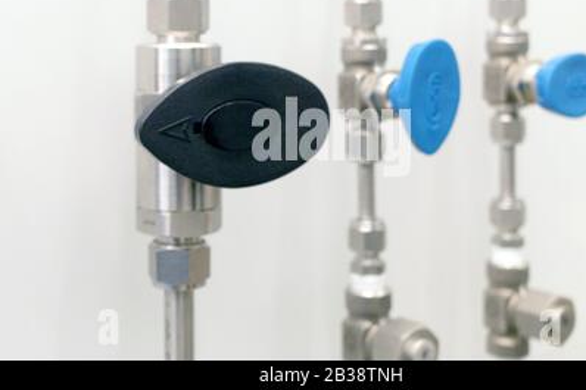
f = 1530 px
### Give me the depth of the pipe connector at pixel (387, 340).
591 millimeters

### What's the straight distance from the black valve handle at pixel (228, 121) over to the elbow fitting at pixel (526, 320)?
185 millimeters

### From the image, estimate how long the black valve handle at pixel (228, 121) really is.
63 millimeters

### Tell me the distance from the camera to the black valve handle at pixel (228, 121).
506 millimeters

